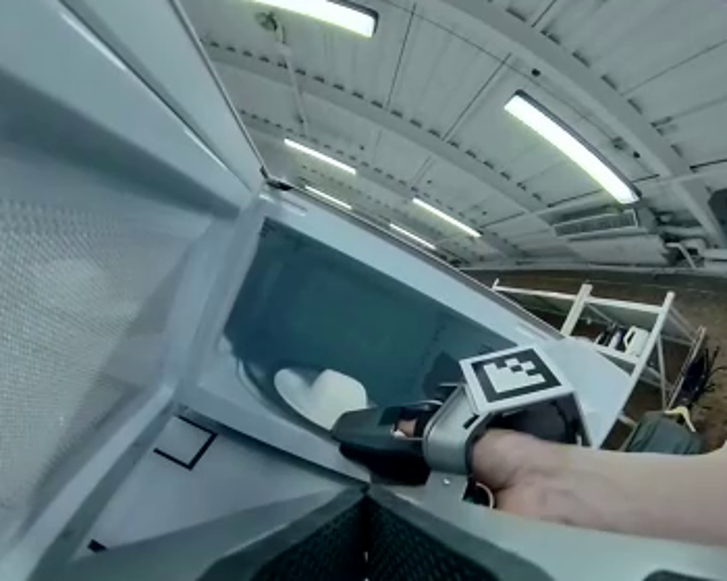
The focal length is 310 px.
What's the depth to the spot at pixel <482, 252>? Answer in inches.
roughly 187.7 in
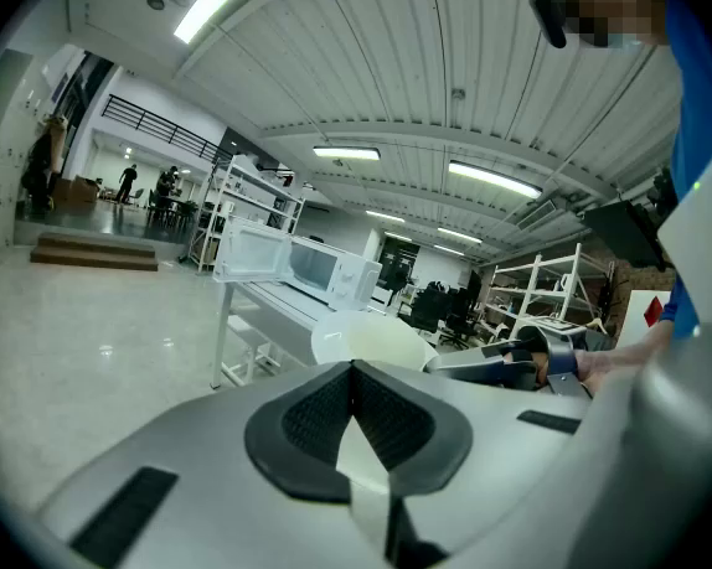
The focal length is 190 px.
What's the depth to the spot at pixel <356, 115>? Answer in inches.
roughly 81.2 in
